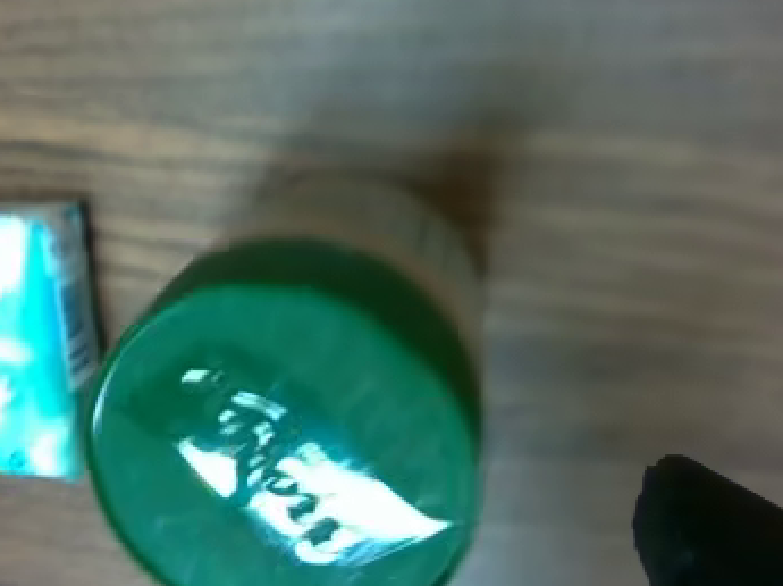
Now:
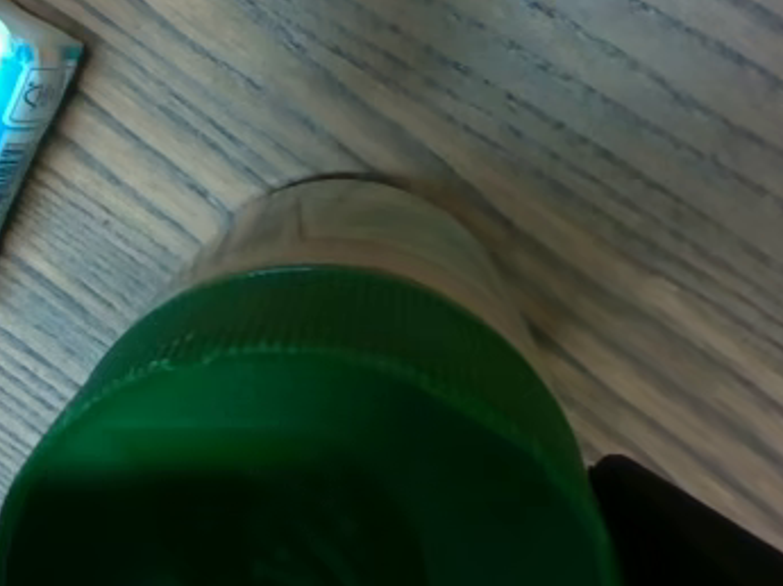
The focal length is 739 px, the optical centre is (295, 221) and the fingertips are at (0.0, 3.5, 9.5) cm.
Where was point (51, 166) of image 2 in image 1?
[106, 288]
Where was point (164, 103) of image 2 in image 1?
[147, 208]
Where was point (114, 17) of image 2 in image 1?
[89, 173]
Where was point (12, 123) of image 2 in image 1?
[56, 274]
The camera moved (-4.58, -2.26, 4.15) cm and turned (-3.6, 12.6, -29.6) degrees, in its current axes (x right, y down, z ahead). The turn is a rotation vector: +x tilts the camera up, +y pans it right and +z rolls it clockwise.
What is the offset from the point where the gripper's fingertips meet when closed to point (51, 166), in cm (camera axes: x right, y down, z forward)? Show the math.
Match in image 1: (106, 288)
Lens distortion: small
Without the rotation = (106, 288) rotated by (3.6, -12.6, 29.6) degrees = (-71, 92)
Parallax in x = -71 − 51 = -122 px
Pixels from centre = -71 − 295 = -366 px
Depth = (focal length × move right − pixels from centre × move ahead) / parallax = (739 × (-4.58) − (-366) × 4.15) / (-122) = (-3384.62 − (-1518.9)) / (-122) = -1865.72 / (-122) = 15.3 cm
Right of the camera = (x − centre x) × depth / focal length = (51 − 295) × 15.3 / 739 = -5.1 cm
Down from the camera = (y − centre y) × depth / focal length = (166 − 221) × 15.3 / 739 = -1.1 cm
From the fingertips = (right, down, depth) − fingertips = (-5.1, -1.1, 15.3) − (0.0, 3.5, 9.5) = (-5.1, -4.6, 5.8) cm
Between the fingers? no
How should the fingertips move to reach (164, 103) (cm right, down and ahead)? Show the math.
Match in image 1: (147, 208)
Lens distortion: small
Without the rotation = (147, 208) rotated by (3.6, -12.6, 29.6) degrees = (14, 41)
Parallax in x = 14 − 164 = -150 px
Pixels from centre = 14 − 295 = -281 px
Depth = (focal length × move right − pixels from centre × move ahead) / parallax = (739 × (-4.58) − (-281) × 4.15) / (-150) = (-3384.62 − (-1166.15)) / (-150) = -2218.47 / (-150) = 14.8 cm
Right of the camera = (x − centre x) × depth / focal length = (164 − 295) × 14.8 / 739 = -2.6 cm
Down from the camera = (y − centre y) × depth / focal length = (103 − 221) × 14.8 / 739 = -2.4 cm
From the fingertips = (right, down, depth) − fingertips = (-2.6, -2.4, 14.8) − (0.0, 3.5, 9.5) = (-2.6, -5.9, 5.3) cm
Between the fingers? no
